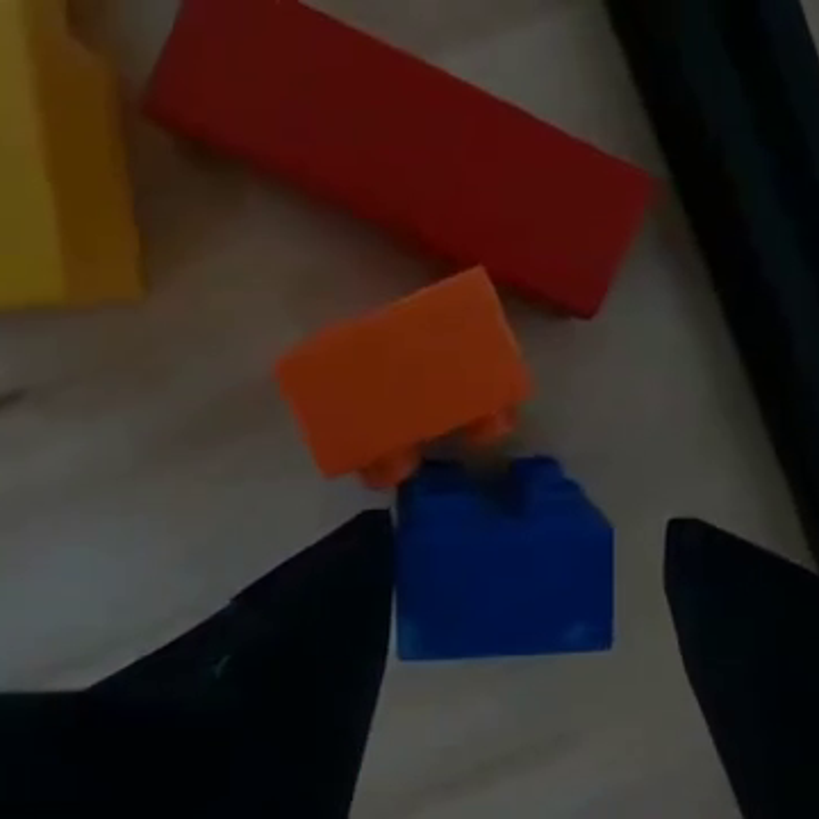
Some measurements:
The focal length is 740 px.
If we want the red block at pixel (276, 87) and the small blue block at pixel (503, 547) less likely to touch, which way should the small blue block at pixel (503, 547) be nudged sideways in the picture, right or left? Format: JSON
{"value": "right"}
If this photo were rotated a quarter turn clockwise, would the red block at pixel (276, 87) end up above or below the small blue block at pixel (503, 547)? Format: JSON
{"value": "above"}
